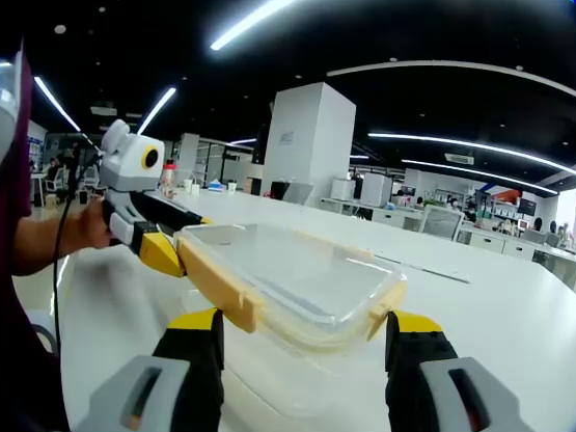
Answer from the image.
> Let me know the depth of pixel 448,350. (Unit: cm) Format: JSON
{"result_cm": 5.6}
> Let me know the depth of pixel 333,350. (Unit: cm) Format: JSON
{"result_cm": 8.5}
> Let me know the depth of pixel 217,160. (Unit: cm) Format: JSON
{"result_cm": 565.8}
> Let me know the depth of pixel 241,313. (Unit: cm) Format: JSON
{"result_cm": 11.0}
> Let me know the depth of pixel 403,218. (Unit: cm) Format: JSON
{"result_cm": 228.7}
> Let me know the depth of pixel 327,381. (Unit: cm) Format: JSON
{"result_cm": 13.3}
